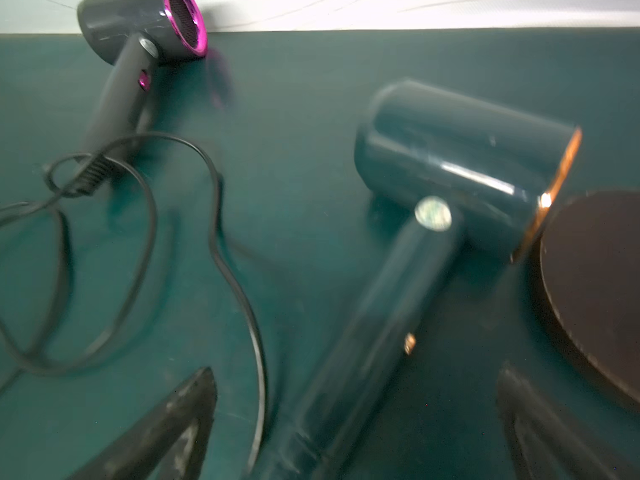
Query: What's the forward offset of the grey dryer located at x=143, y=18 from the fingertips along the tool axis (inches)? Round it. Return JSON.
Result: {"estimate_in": 13}
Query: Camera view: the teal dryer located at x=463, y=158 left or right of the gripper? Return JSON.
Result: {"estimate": "right"}
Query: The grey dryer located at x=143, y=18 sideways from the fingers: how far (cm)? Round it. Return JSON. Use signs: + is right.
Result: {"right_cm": -25}
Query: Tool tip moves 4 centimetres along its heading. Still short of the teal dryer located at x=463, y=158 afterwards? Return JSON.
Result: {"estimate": true}
